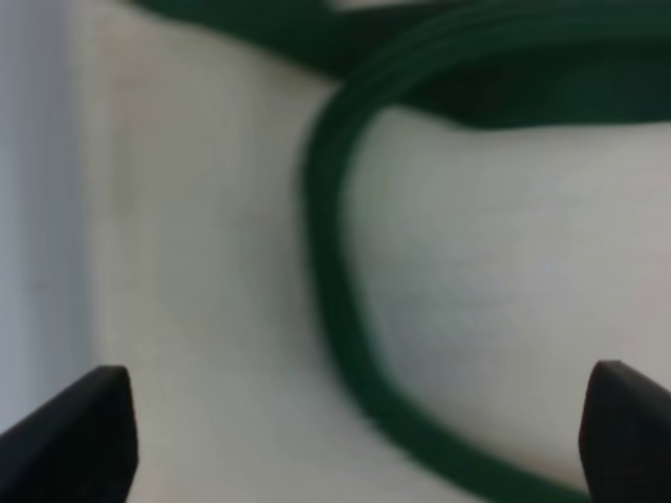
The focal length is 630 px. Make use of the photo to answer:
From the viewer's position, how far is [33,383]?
0.21 meters
